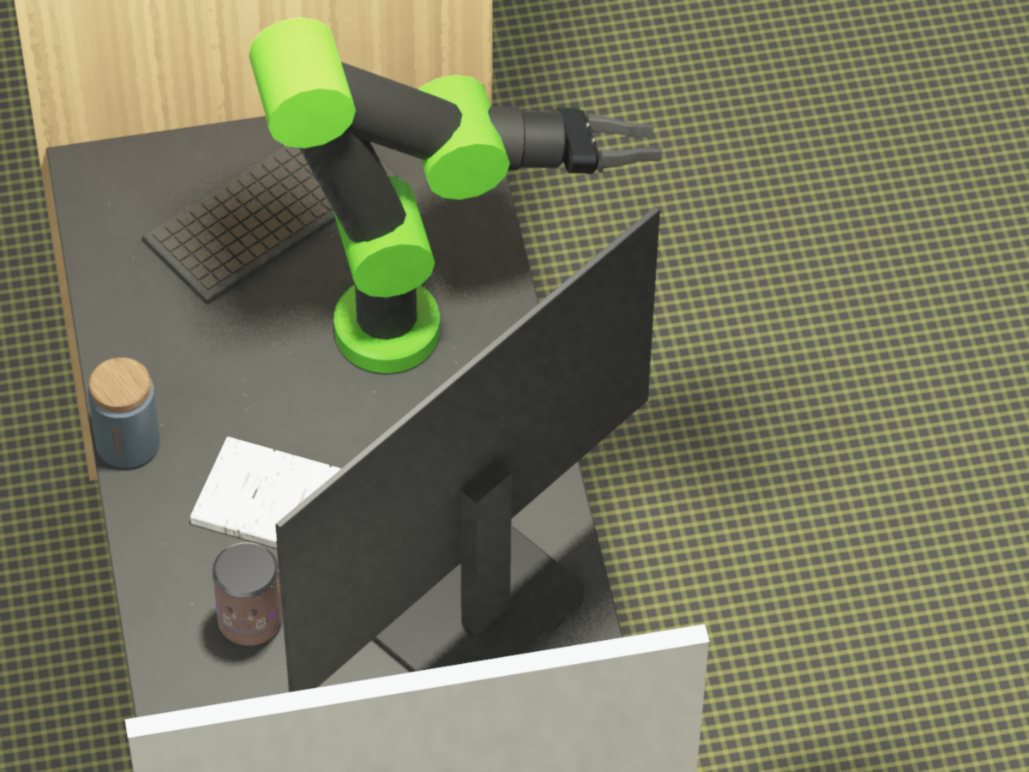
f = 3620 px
Let me know the depth of the can at (247, 594). -> about 13.2 feet
Estimate depth: the monitor at (460, 483). -> about 12.8 feet
Quick one: depth of the jar at (123, 413)? -> about 13.7 feet
What distance separates the spot at (370, 91) from the camera? -> about 13.1 feet
